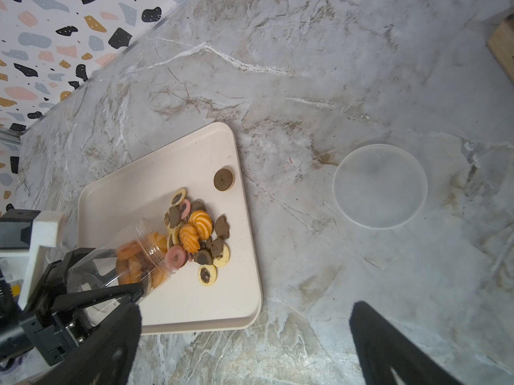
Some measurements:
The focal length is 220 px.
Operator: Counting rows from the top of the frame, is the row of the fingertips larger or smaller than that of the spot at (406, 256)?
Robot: Larger
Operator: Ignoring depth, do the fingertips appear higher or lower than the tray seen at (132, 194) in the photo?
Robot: Lower
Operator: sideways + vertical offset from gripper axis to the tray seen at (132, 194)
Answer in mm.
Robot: 215 millimeters left and 97 millimeters down
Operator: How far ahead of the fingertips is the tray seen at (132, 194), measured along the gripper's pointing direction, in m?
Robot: Approx. 0.292 meters
